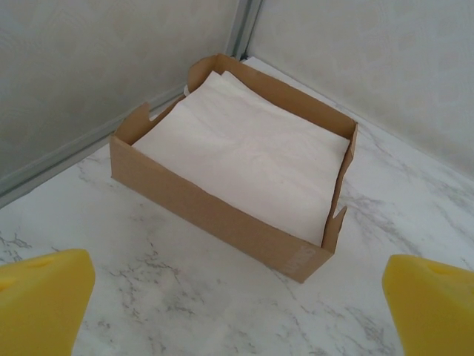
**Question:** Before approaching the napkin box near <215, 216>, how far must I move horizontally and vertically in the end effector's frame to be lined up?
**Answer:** 0.021m to the left, then 0.076m down

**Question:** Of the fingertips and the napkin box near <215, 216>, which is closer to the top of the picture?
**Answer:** the napkin box near <215, 216>

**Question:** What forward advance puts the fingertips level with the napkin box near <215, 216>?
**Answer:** 0.127m

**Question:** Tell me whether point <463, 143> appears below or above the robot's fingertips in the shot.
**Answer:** above

